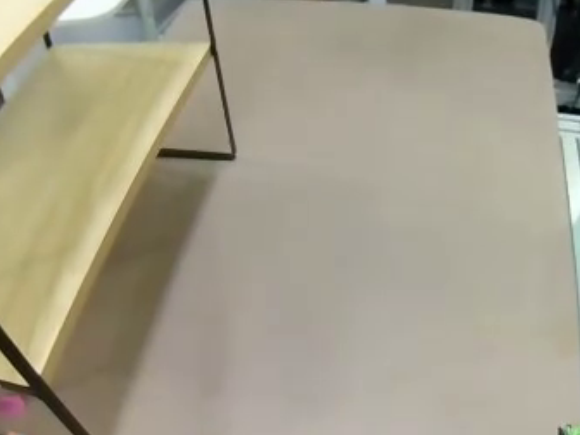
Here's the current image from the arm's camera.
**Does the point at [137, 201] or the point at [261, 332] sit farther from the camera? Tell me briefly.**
The point at [137, 201] is farther.

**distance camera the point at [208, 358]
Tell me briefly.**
Its depth is about 56.8 cm.

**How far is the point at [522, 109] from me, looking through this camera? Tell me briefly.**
The camera is 77.9 cm from the point at [522, 109].

